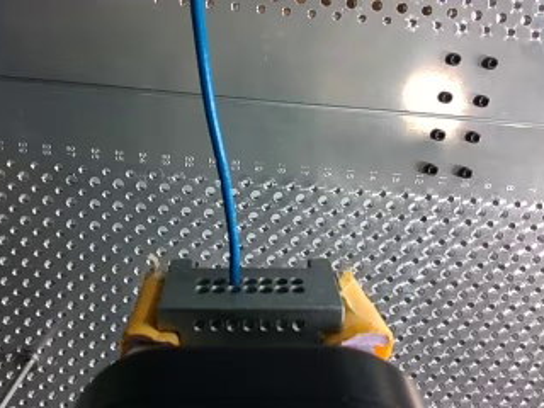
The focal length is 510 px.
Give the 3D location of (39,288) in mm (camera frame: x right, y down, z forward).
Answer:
(-213, 77, 458)

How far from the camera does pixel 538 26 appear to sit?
425mm

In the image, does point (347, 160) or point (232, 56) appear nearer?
point (232, 56)

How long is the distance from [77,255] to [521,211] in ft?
1.304

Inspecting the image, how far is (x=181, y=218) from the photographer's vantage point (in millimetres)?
449

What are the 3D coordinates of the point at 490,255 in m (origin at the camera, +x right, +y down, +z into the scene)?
(0.198, 0.047, 0.479)

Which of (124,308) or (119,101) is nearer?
(119,101)

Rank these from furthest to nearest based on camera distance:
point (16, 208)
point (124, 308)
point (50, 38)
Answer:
point (124, 308) > point (16, 208) > point (50, 38)

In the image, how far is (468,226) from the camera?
469 millimetres

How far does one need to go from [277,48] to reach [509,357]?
1.209 feet

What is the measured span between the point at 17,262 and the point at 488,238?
0.425m

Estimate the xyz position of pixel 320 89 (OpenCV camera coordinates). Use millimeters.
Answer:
(39, -94, 426)

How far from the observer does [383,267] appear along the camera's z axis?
47.7 centimetres

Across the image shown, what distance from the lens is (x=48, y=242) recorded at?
1.476 feet

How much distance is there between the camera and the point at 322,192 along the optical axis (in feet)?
1.480

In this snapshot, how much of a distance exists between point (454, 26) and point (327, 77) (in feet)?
0.348

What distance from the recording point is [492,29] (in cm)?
42.3

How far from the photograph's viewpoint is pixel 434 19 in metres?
0.417

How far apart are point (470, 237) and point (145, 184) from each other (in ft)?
0.961

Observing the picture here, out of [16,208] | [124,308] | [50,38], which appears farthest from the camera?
[124,308]

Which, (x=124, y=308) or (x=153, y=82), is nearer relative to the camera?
(x=153, y=82)

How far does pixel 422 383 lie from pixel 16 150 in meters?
0.438

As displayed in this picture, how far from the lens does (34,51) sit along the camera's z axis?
1.320 ft
